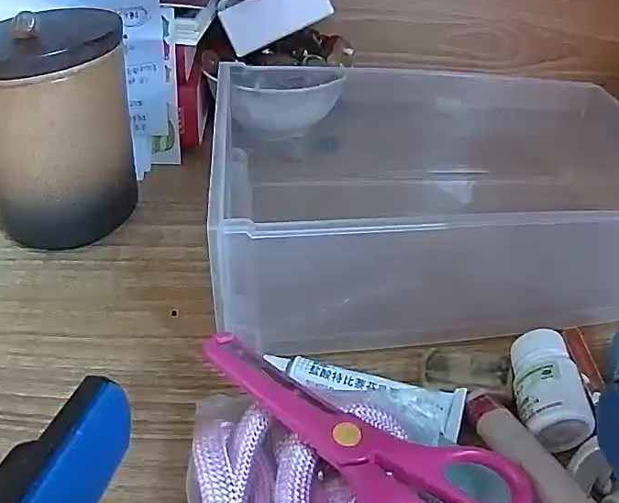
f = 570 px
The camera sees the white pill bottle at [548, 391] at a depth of 7.9 in.
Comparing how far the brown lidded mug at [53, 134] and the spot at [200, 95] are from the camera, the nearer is the brown lidded mug at [53, 134].
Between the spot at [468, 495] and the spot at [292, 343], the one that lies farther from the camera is the spot at [292, 343].
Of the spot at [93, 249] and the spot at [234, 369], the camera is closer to the spot at [234, 369].
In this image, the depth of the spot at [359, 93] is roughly 13.2 in.
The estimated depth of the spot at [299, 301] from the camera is 8.7 in.
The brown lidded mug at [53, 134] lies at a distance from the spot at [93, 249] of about 2.9 in.
